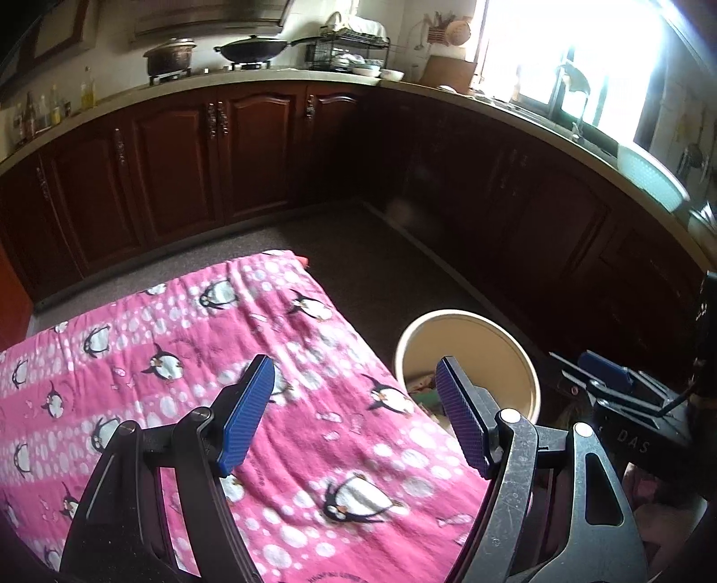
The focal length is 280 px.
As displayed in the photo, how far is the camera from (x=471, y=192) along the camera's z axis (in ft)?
3.291

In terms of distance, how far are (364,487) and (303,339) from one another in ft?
0.551

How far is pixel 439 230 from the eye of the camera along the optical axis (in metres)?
1.230

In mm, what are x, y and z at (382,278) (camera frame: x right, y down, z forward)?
(122, -69, 1221)

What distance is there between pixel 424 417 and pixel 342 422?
3.24 inches

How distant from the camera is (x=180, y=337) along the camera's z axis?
27.3cm

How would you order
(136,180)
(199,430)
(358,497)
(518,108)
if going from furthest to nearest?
(518,108) → (136,180) → (358,497) → (199,430)

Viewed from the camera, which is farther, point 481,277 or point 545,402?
point 481,277

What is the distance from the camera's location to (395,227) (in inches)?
58.08

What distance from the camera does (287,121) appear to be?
3.432 ft

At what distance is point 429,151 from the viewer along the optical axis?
1.098 meters

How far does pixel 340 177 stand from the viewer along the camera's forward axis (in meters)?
1.446

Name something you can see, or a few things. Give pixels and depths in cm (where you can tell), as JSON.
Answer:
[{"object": "wok", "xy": [251, 47]}, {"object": "pot", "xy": [170, 56]}, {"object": "pink penguin cloth", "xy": [179, 359], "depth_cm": 25.5}]

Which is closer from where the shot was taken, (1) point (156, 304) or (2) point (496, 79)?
(1) point (156, 304)

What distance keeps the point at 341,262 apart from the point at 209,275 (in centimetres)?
93.1

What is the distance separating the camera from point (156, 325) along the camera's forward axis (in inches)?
10.90

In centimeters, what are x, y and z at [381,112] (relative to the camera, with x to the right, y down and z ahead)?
(13.9, -94.7, 121.8)

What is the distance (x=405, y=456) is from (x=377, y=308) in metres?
0.893
